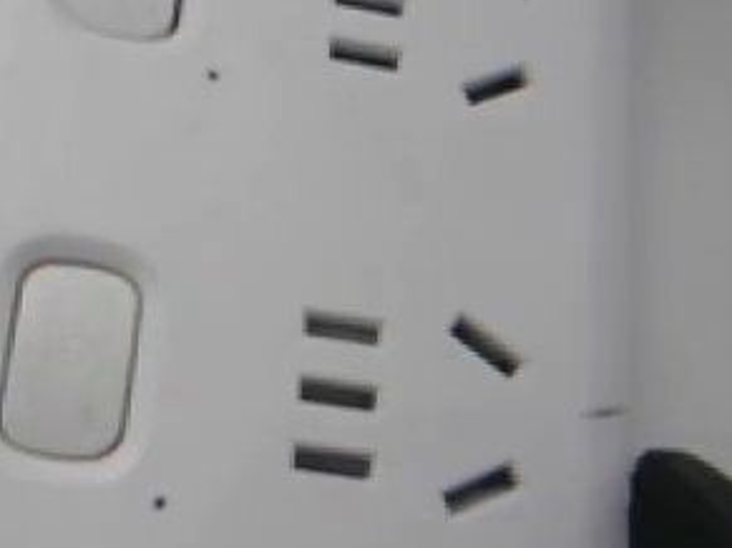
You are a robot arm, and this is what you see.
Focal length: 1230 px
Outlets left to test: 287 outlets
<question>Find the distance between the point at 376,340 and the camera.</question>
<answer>0.119 metres</answer>
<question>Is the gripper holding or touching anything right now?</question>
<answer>I don't see it holding anything, though I can't tell whether it is touching something.</answer>
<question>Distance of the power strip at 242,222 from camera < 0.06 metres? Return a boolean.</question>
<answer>false</answer>
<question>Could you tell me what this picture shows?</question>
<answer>It is a blurry close-up of a white power strip with dark socket slots and rounded buttons, with a dark rounded shape at the lower right.</answer>
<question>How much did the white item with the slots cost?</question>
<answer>The photo can't tell me that.</answer>
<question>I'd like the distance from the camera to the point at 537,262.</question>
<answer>0.125 metres</answer>
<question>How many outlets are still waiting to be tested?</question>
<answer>287 outlets</answer>
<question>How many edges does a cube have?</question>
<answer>12 edges</answer>
